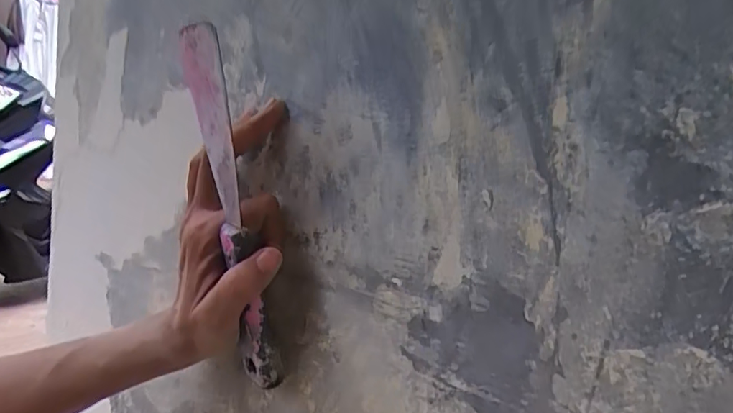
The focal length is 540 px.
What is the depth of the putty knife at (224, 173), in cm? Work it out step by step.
Edges: (193, 24), (267, 388)
Actual size across the line of sight ≈ 20.3 cm
Size in pixels = √((267 - 193)² + (388 - 24)²) = 371 px
Depth = focal length × actual size / size in pixels = 540 × 20.3 / 371 = 29.5 cm
